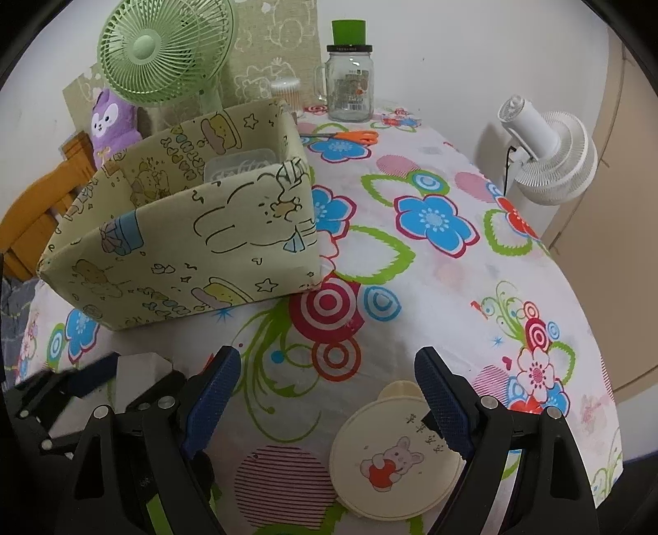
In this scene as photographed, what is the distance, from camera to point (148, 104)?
228 millimetres

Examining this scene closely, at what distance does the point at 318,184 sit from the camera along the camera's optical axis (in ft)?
0.830

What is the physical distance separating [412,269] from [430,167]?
17.0 cm

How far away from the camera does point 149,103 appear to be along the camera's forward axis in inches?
8.93

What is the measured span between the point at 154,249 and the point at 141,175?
16.9cm

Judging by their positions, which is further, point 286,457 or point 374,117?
point 374,117

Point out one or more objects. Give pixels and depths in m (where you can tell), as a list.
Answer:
- floral tablecloth (432, 288): 0.173 m
- clear plastic container (243, 162)
- round cream lid (391, 457): 0.106 m

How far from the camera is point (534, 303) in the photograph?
15.8cm

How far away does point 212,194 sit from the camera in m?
0.096

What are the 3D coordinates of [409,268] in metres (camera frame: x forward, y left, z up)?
(0.185, -0.062, 0.010)

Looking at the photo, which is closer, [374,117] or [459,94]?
[374,117]

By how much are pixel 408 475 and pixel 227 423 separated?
10.8cm

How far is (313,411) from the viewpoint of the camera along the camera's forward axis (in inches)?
5.19

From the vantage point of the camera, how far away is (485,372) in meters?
0.134

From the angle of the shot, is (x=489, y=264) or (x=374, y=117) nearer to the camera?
(x=489, y=264)

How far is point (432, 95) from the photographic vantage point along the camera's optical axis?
0.443 meters

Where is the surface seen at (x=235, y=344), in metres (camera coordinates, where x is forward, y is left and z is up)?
(0.158, 0.061, -0.042)

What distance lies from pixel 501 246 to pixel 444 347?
12.4 cm
